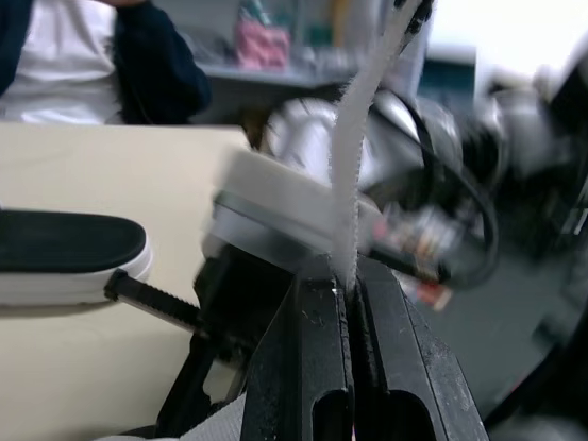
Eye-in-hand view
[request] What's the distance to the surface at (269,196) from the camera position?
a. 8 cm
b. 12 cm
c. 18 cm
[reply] b.
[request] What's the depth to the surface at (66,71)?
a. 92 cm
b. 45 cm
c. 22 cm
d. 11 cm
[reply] a.
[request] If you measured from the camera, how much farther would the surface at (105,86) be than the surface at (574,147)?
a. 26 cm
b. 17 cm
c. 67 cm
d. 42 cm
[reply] c.
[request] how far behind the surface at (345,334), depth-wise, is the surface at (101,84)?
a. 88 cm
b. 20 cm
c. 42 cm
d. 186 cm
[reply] a.
